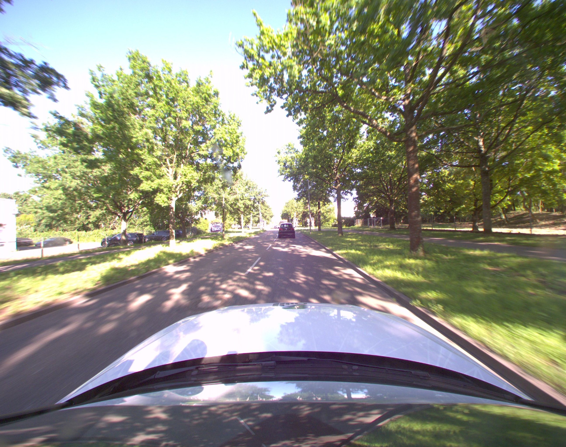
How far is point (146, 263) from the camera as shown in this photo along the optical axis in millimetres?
8300

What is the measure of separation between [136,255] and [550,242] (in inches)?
757

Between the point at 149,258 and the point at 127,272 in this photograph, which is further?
the point at 149,258

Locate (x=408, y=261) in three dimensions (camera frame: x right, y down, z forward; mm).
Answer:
(3982, 1278, 6944)

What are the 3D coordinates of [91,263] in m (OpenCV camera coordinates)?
(-7.78, 1.63, 8.41)

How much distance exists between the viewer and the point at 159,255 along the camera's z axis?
1009 cm

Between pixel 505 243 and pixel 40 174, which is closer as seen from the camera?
pixel 505 243

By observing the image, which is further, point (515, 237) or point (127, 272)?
point (515, 237)

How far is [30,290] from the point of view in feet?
17.1

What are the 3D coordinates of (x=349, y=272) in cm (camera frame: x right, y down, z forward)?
(194, 155, 660)

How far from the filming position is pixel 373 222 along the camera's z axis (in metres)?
43.8

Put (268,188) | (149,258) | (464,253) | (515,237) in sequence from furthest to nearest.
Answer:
(268,188), (515,237), (149,258), (464,253)

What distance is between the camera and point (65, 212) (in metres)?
15.9

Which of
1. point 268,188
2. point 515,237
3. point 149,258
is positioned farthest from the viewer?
point 268,188

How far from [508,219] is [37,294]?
43623 mm

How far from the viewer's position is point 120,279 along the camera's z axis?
6.30 meters

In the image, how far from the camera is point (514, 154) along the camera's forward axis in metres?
13.8

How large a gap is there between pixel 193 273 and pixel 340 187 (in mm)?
15801

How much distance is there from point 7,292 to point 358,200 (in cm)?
3192

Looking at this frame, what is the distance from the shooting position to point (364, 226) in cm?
4092

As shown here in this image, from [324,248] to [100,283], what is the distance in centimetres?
1033

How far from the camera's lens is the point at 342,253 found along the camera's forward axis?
9586 millimetres

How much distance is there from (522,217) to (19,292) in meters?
44.6
